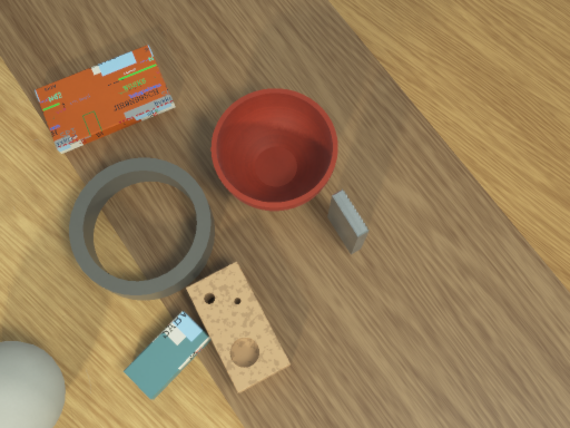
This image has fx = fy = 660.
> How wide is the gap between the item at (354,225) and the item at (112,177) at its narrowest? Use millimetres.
approx. 79 mm
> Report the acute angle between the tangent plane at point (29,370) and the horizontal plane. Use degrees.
approx. 50 degrees
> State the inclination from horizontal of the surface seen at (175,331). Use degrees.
approx. 0 degrees
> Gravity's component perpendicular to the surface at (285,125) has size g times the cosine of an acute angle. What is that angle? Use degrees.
approx. 48 degrees
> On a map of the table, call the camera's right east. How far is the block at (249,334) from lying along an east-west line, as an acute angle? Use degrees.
approx. 62 degrees
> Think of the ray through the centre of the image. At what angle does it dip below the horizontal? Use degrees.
approx. 75 degrees
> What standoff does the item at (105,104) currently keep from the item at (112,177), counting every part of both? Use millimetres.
approx. 33 mm
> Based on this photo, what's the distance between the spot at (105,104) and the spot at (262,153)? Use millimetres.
approx. 119 mm
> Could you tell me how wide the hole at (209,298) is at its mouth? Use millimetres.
approx. 7 mm
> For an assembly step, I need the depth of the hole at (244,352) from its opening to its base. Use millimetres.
approx. 7 mm
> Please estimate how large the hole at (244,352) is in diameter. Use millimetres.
approx. 19 mm
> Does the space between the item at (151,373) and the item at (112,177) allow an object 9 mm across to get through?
yes
